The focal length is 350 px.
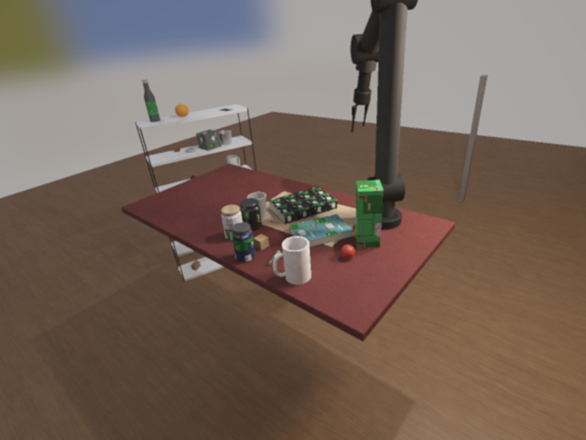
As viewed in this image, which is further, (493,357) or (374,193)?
(493,357)

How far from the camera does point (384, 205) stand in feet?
3.879

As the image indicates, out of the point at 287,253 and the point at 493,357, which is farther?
the point at 493,357

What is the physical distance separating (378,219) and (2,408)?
205.0 cm

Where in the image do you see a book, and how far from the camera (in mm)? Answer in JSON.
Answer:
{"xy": [321, 230], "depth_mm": 1175}

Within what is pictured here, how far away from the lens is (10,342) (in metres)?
2.111

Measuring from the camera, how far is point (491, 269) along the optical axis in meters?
2.366

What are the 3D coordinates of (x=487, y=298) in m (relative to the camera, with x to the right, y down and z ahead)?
(1.188, 0.478, 2.130)

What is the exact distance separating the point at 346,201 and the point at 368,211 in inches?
14.36

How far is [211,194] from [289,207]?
0.442m

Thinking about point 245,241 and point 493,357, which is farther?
point 493,357

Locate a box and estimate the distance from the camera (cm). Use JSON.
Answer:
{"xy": [368, 214], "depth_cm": 105.5}

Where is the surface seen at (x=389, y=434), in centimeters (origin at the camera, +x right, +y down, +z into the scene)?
(41.0, 91.0, 148.0)

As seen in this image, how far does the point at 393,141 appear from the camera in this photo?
1079 mm

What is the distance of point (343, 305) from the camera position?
898 millimetres

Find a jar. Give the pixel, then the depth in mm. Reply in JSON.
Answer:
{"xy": [251, 213], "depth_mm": 1213}

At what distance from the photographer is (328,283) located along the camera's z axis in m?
0.977

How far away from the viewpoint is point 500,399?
5.178 feet

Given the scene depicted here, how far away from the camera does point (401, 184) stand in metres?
1.147

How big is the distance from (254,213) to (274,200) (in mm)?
182
